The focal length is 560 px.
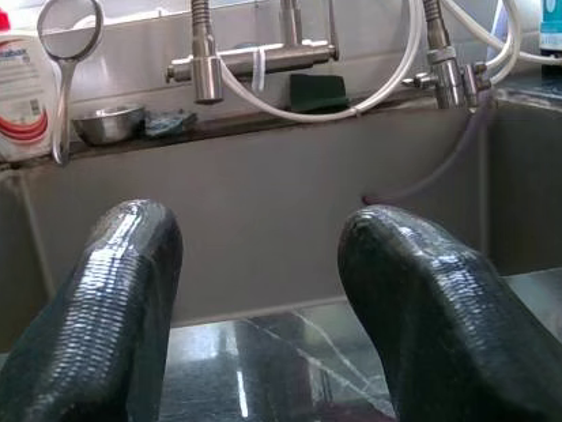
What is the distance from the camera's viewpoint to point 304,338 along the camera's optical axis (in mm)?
165

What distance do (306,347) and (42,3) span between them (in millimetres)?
564

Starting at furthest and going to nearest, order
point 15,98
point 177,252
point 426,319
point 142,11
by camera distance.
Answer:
point 142,11 > point 15,98 > point 177,252 > point 426,319

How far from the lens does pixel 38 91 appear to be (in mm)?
548

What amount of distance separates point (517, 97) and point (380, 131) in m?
0.134

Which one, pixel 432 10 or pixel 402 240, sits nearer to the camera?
pixel 402 240

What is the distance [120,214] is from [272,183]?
506 millimetres

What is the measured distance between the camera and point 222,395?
0.142 metres

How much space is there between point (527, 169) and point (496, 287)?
1.698 ft

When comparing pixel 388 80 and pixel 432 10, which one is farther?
pixel 388 80

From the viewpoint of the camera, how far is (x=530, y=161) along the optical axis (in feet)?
1.768

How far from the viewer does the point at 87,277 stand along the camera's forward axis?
68mm

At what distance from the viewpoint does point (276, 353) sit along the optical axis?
0.520 feet

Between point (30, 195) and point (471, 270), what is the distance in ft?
1.880

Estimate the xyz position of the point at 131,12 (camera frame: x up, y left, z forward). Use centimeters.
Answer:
(23.6, 17.8, 63.1)

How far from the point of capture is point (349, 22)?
2.009 ft

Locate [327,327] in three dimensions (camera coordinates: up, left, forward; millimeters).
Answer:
(-35, -14, 168)

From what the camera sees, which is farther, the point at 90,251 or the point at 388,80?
the point at 388,80

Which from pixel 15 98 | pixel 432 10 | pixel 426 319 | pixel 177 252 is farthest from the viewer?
pixel 15 98

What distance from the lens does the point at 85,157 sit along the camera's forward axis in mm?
563

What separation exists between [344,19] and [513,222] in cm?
27.9

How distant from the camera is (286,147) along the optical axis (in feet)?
1.924

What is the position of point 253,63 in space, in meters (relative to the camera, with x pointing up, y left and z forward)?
(0.148, 0.028, 0.544)
